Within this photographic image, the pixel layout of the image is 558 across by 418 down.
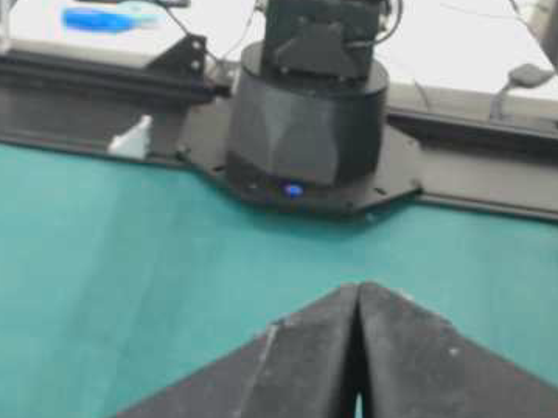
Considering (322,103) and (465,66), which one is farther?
(465,66)

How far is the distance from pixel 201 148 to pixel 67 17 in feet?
1.260

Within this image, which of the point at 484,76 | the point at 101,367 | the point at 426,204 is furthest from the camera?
the point at 484,76

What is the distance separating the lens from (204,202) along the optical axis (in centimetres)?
77.8

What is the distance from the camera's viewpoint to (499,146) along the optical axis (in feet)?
3.069

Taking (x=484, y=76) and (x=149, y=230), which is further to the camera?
(x=484, y=76)

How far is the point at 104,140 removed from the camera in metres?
0.864

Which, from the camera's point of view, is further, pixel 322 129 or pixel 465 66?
pixel 465 66

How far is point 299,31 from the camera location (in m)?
0.703

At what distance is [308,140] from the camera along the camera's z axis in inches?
29.35

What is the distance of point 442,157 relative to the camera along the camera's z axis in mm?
907

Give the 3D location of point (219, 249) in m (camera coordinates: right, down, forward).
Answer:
(-0.041, 0.029, 0.717)

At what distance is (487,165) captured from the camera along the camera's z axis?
0.902 m

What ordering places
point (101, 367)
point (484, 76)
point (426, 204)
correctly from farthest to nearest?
point (484, 76) > point (426, 204) > point (101, 367)

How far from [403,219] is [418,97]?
0.339 metres

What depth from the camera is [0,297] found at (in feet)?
2.109

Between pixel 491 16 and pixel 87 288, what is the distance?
86.7 cm

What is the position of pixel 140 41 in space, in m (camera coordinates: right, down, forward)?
(-0.145, -0.177, 1.098)

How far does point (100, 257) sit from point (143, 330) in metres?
0.094

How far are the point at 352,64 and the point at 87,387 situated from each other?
298mm

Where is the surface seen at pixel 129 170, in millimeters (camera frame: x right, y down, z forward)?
(-118, -30, 818)

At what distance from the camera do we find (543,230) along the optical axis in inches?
30.99

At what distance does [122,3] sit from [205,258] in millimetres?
583
